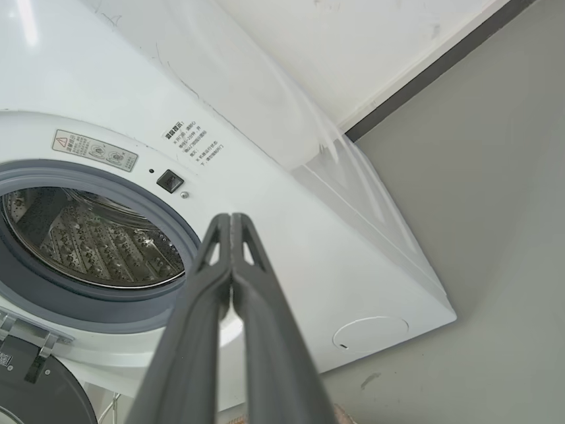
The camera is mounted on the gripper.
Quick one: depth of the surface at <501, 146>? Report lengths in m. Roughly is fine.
0.67

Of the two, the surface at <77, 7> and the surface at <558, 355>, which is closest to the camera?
surface at <77, 7>

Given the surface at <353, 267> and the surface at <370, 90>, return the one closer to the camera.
surface at <353, 267>

